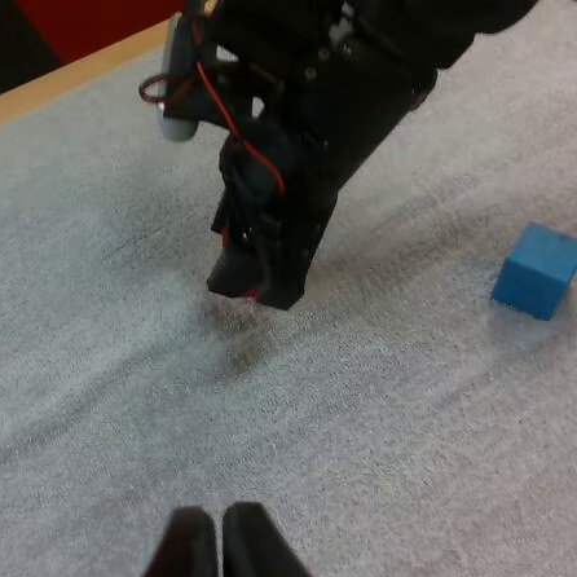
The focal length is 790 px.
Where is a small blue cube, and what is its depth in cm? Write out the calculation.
Position in the image: (538, 271)
Endpoints: (521, 309), (555, 230)
Span in pixels = sqrt((555 - 521)^2 + (309 - 230)^2) = 86 px
True span: about 5.4 cm
Distance from the camera = focal length * true span / span in pixels = 790 * 5.4 / 86 = 49.6 cm
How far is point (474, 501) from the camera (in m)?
0.45
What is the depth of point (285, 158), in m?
0.40
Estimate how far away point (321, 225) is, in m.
0.44
